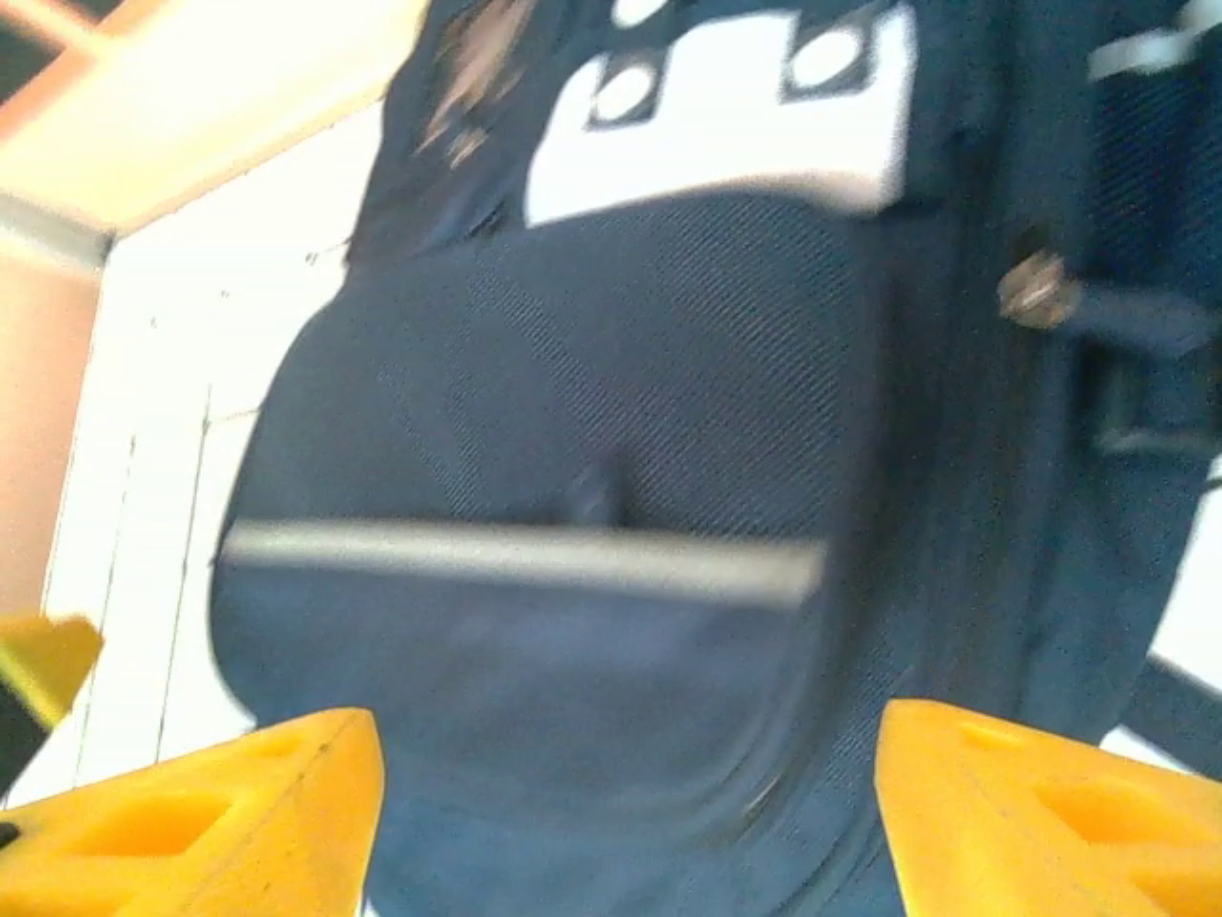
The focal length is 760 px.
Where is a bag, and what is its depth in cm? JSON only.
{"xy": [753, 383], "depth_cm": 17.1}
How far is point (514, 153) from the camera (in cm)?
25.2
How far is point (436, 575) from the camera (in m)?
0.209
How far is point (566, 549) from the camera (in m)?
0.187
